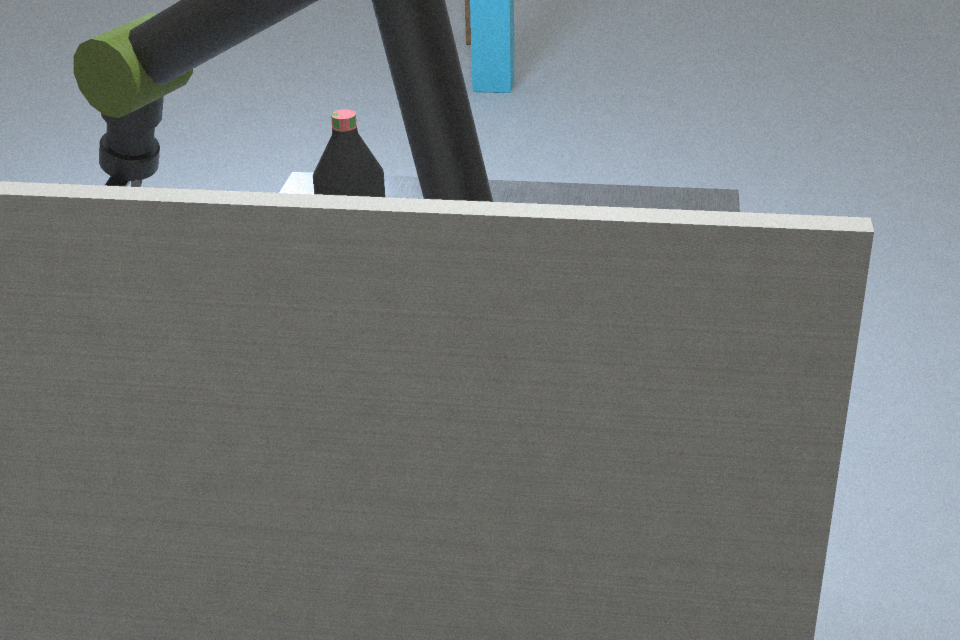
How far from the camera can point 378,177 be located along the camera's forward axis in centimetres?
161.0

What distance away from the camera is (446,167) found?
4.458ft

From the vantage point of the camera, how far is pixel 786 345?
0.866 meters

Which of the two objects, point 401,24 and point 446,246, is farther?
point 401,24

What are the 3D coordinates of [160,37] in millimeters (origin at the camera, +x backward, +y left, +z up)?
(-1443, 350, 310)

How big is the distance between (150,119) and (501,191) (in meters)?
0.706

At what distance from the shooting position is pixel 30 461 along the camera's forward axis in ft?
3.321

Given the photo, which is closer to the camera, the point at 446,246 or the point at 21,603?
the point at 446,246

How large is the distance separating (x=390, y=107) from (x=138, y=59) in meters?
2.795

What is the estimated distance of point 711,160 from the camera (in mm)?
3828

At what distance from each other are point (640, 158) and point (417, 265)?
3052 millimetres

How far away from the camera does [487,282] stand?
2.866ft

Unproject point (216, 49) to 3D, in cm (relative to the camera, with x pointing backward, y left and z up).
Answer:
(-143.4, 28.7, 29.5)

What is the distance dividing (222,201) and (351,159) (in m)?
0.724

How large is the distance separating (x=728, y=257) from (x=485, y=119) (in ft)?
10.985

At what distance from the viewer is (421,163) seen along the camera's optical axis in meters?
1.369

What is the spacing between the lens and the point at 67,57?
185.57 inches

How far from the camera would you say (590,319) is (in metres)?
0.877

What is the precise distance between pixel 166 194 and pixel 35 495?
0.298 metres

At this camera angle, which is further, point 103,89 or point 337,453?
point 103,89

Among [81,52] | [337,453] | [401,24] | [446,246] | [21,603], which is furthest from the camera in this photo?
[81,52]

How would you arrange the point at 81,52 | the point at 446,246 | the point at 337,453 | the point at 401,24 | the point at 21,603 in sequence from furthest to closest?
the point at 81,52
the point at 401,24
the point at 21,603
the point at 337,453
the point at 446,246

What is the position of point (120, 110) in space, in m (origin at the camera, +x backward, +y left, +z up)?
(-1.498, 0.409, 0.238)
